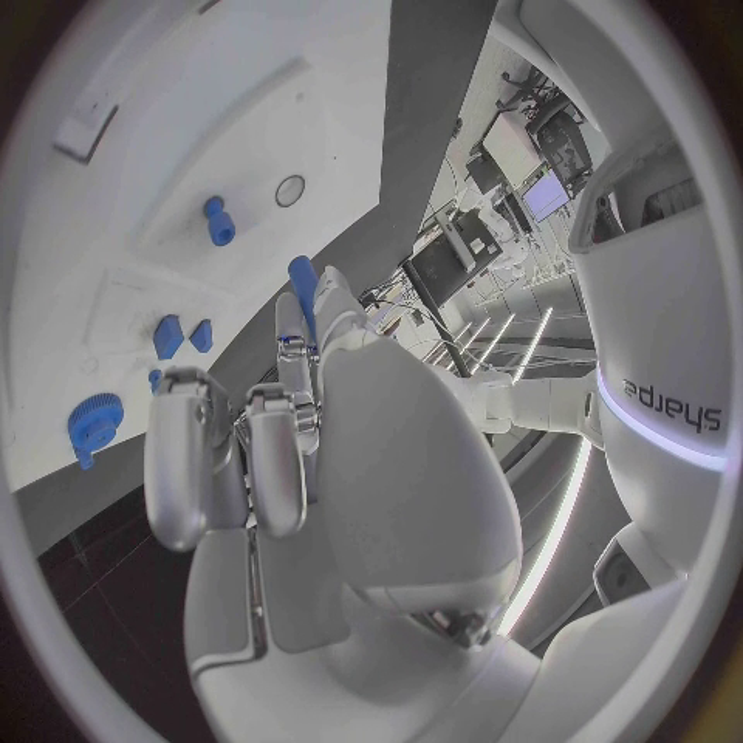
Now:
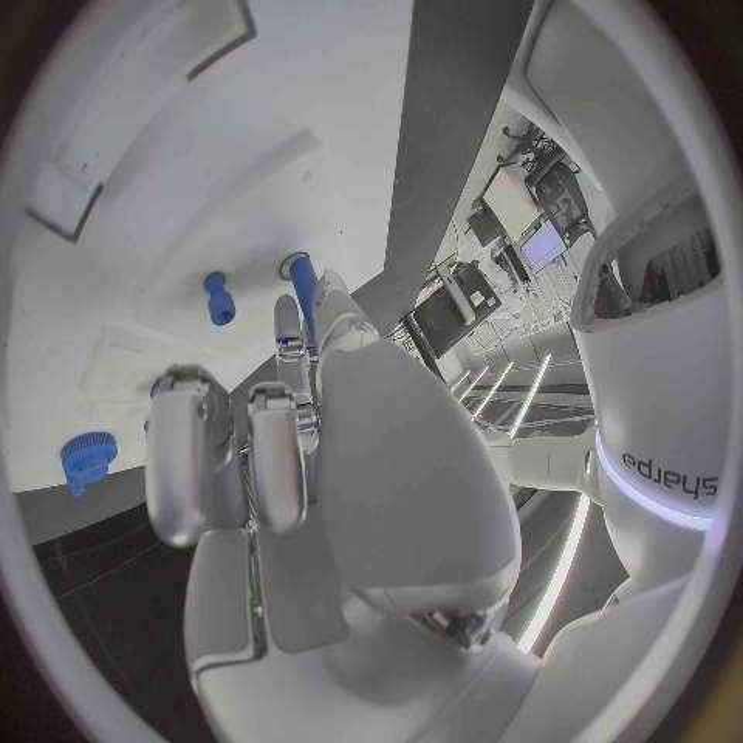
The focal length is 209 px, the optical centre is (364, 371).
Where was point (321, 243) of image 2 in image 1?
[316, 168]
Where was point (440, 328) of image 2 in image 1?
[440, 277]
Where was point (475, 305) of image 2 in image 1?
[476, 253]
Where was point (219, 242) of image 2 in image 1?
[217, 165]
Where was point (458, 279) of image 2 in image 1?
[458, 226]
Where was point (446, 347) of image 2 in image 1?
[446, 296]
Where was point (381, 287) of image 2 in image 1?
[378, 221]
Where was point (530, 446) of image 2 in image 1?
[531, 386]
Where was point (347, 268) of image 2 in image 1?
[342, 199]
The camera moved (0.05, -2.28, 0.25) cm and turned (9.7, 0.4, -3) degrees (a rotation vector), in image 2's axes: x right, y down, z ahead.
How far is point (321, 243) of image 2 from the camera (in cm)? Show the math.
Same point in image 1: (316, 168)
Lens distortion: too large to triangulate
Estimated depth ~ 12.8 cm
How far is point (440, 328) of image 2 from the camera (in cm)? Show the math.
Same point in image 1: (440, 277)
Lens distortion: too large to triangulate
Estimated depth ~ 127.1 cm
